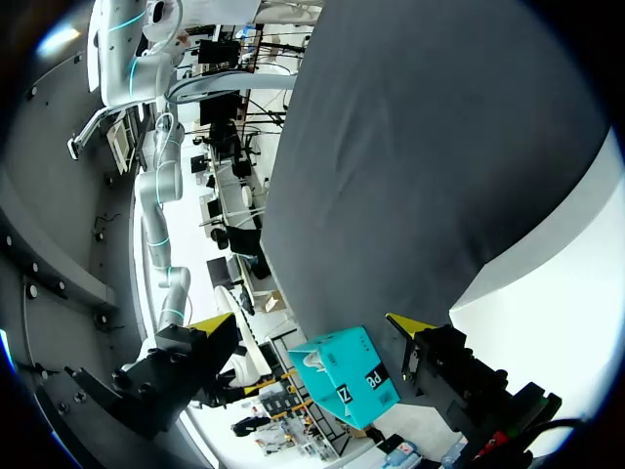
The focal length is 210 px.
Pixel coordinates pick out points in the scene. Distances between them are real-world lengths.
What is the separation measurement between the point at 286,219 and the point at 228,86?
0.72 meters

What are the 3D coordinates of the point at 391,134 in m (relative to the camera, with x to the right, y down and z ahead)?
(0.143, -0.188, 0.314)

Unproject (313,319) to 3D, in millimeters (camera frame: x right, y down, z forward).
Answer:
(14, 348, 847)

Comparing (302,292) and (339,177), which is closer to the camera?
(339,177)

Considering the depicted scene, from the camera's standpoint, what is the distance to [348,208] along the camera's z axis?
479 mm

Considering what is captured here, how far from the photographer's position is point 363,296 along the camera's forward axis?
508mm

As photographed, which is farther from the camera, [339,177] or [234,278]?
[234,278]

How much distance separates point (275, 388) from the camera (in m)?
2.45

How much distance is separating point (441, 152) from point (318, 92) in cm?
36.3

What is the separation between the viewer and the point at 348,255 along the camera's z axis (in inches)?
20.69

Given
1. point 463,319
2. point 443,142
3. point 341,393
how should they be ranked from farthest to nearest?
point 341,393 → point 443,142 → point 463,319

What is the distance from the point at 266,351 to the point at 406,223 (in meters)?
2.75

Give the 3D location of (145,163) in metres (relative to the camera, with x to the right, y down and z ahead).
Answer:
(-4.263, -1.957, 3.761)

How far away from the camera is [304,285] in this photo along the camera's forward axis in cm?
84.5

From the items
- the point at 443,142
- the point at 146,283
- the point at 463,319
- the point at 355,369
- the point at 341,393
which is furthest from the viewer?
the point at 146,283

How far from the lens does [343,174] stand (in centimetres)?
46.1

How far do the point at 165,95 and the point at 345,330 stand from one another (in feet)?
3.81

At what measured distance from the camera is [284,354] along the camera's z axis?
117.11 inches

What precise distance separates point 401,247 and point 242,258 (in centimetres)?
285.1

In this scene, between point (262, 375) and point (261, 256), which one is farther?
point (261, 256)

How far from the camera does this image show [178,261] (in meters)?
3.12

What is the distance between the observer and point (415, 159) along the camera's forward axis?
29.0 centimetres

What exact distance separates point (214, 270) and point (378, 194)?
11.119 feet
